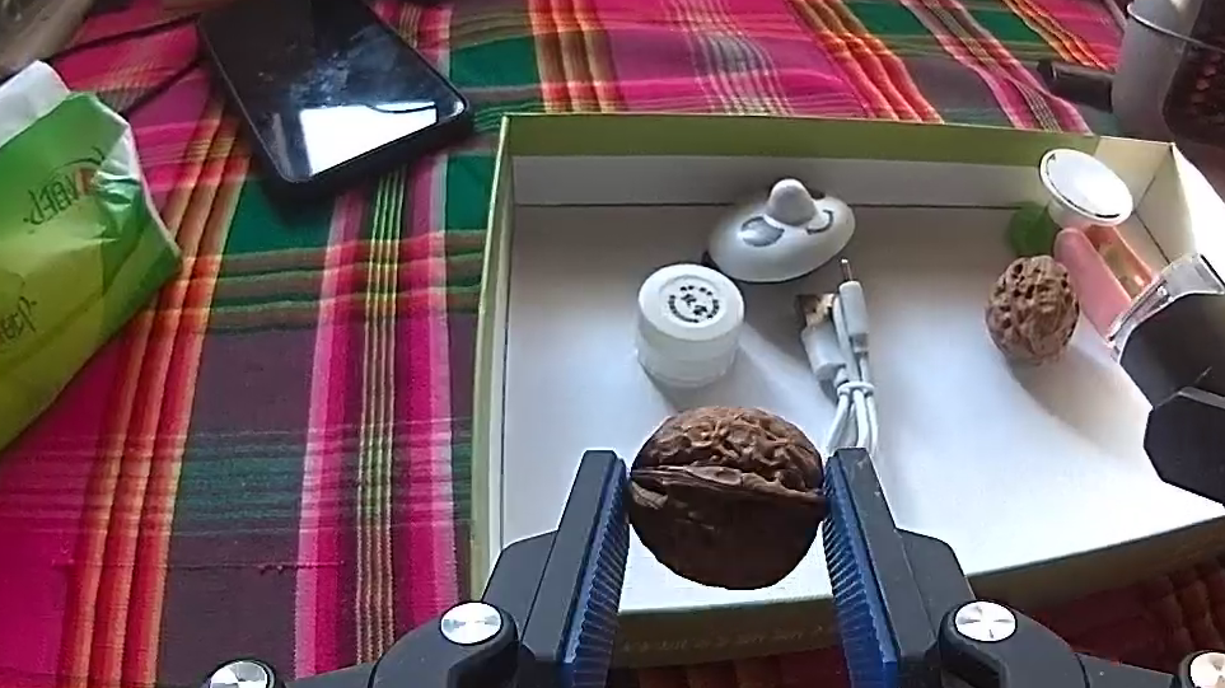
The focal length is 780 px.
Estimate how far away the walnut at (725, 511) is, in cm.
11.8
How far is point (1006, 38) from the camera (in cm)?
38.6
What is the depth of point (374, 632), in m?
0.145
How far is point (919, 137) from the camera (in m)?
0.243
